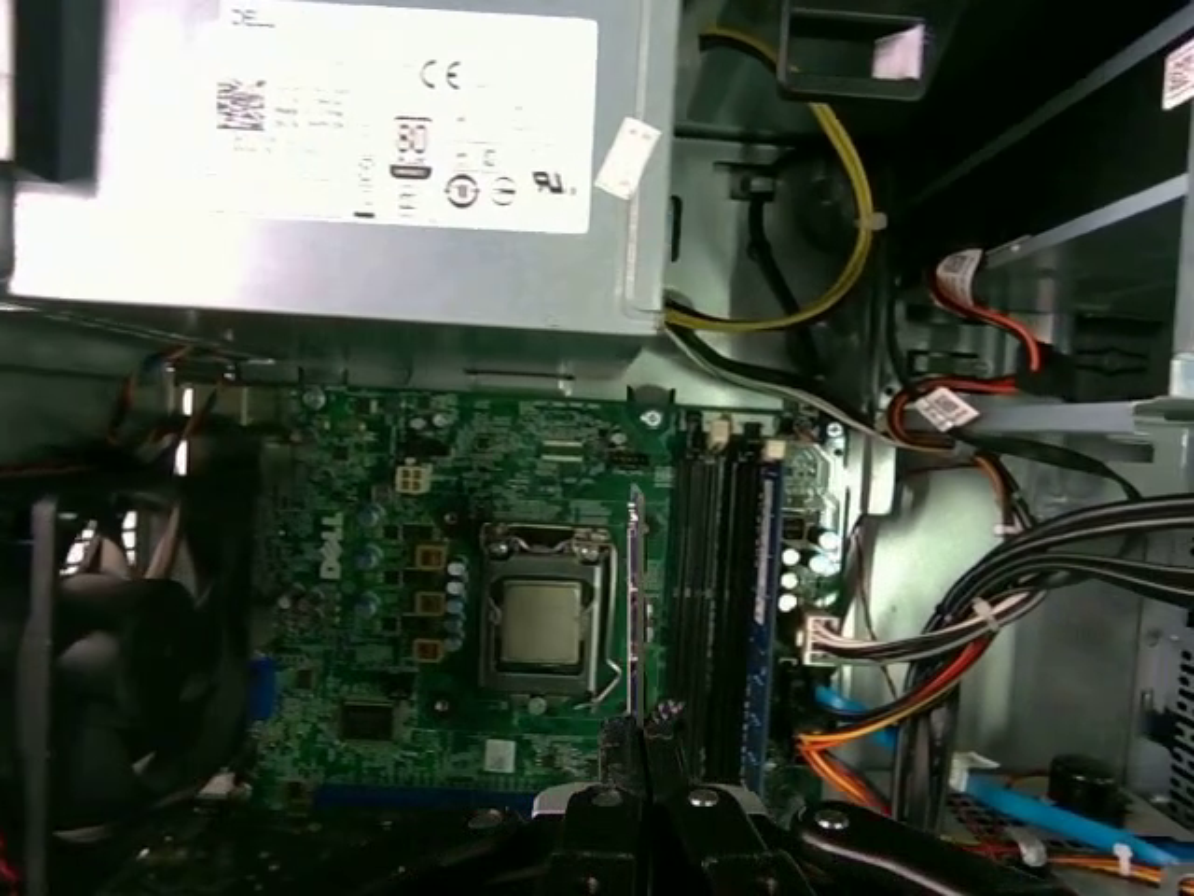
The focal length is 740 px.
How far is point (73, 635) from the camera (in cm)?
16.2
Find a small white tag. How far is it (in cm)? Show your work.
Pixel: (624, 167)
Edges: (610, 194), (646, 124)
Apparent size = √((646 − 610)² + (194 − 124)²) = 79 px
True size ≈ 1.6 cm
Depth = focal length × true size ÷ apparent size = 740 × 1.6 ÷ 79 = 15.0 cm
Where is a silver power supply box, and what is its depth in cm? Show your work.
Pixel: (441, 168)
Edges: (96, 159), (666, 188)
Apparent size = √((666 − 96)² + (188 − 159)²) = 571 px
True size ≈ 11.3 cm
Depth = focal length × true size ÷ apparent size = 740 × 11.3 ÷ 571 = 14.6 cm
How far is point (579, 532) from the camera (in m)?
0.291
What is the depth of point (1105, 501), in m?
0.243
